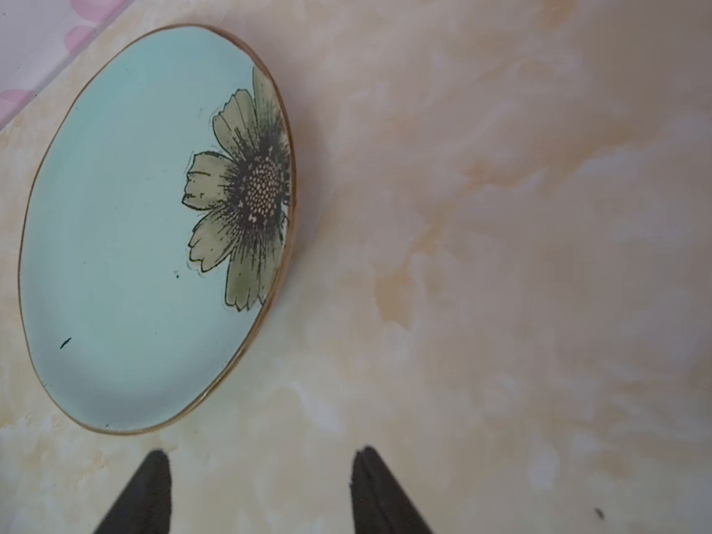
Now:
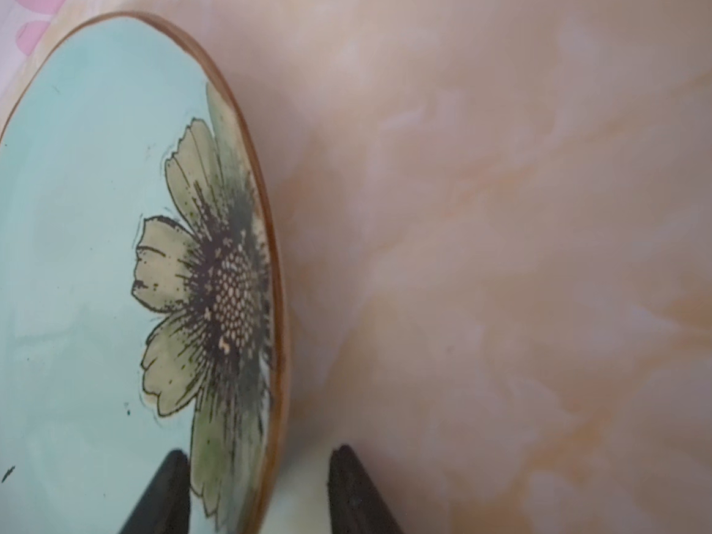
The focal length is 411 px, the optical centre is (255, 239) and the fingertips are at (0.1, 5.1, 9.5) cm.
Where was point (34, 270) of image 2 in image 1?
[94, 199]
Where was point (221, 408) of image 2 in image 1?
[249, 253]
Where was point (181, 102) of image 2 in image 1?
[230, 80]
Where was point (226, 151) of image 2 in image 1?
[263, 104]
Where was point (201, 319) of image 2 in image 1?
[236, 208]
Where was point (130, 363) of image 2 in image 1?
[179, 246]
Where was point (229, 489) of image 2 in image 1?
[258, 288]
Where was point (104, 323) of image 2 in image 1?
[156, 226]
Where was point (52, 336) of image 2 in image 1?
[107, 243]
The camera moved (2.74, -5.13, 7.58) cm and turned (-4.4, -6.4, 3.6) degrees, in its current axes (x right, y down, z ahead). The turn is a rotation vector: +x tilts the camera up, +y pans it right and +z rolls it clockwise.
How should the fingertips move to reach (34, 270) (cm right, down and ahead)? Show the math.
In image 1: (94, 199)
Lens distortion: small
With the camera's turn undone = (94, 199) rotated by (4.4, 6.4, -3.6) degrees = (141, 177)
Shift in x = 141 - 34 = 107 px
Pixels from centre = 141 - 255 = -114 px
Depth = (focal length * move right - pixels from centre * move ahead) / shift = (411 * 2.74 - (-114) * 7.58) / 107 = (1126.14 - (-864.12)) / 107 = 1990.26 / 107 = 18.6 cm
Right of the camera = (x - centre x) * depth / focal length = (34 - 255) * 18.6 / 411 = -10.0 cm
Down from the camera = (y - centre y) * depth / focal length = (270 - 239) * 18.6 / 411 = 1.4 cm
From the fingertips = (right, down, depth) - fingertips = (-10.0, 1.4, 18.6) - (0.1, 5.1, 9.5) = (-10.1, -3.7, 9.1) cm
Would the fingertips close on that exact spot? no
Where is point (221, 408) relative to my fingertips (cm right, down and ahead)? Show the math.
In image 1: (249, 253)
Lens distortion: small
With the camera's turn undone = (249, 253) rotated by (4.4, 6.4, -3.6) degrees = (295, 220)
Shift in y = 220 - 408 = -188 px
Pixels from centre = 220 - 239 = -19 px
Depth = (focal length * move down - pixels from centre * move ahead) / shift = (411 * (-5.13) - (-19) * 7.58) / (-188) = (-2108.43 - (-144.02)) / (-188) = -1964.41 / (-188) = 10.4 cm
Right of the camera: about -0.9 cm
Down from the camera: about 4.0 cm
From the fingertips = (right, down, depth) - fingertips = (-0.9, 4.0, 10.4) - (0.1, 5.1, 9.5) = (-1.0, -1.1, 0.9) cm
Would the fingertips close on that exact spot? maybe
